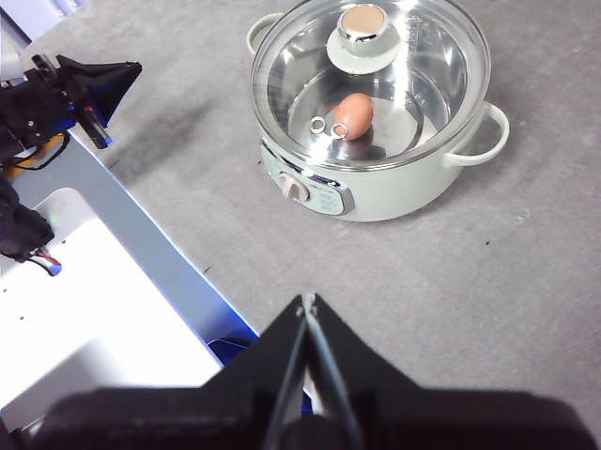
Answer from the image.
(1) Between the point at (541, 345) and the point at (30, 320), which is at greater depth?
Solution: point at (30, 320)
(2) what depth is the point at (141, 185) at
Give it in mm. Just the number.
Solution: 573
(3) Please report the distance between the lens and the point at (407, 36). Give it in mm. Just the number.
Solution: 457
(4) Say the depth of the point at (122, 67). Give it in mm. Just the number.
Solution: 501
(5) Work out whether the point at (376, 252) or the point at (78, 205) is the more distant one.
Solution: point at (78, 205)
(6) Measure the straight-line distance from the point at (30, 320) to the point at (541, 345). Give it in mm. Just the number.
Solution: 580
